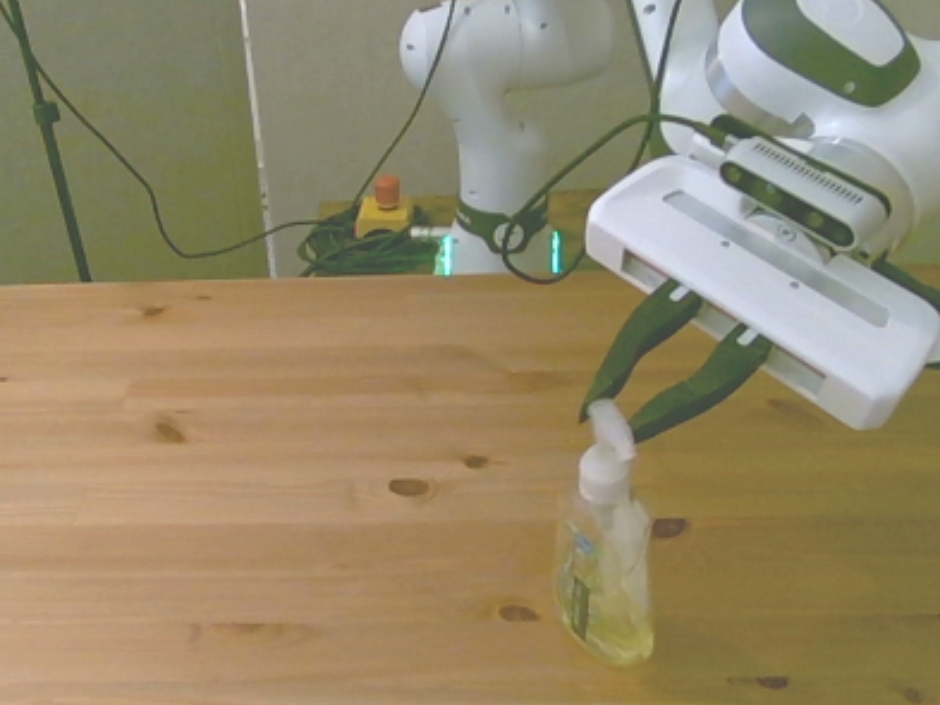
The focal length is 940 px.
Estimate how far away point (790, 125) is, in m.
0.575
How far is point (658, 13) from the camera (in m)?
0.695
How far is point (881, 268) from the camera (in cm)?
52.6
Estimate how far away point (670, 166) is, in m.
0.568
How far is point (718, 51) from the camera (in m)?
0.586
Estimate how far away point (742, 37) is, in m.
0.562
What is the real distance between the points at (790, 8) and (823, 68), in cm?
4.1
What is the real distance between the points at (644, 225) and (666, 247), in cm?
2.0
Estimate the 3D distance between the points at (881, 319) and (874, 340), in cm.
1.8
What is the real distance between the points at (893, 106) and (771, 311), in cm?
15.6
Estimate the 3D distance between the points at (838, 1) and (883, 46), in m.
0.038
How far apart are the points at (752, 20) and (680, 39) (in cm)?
13.6
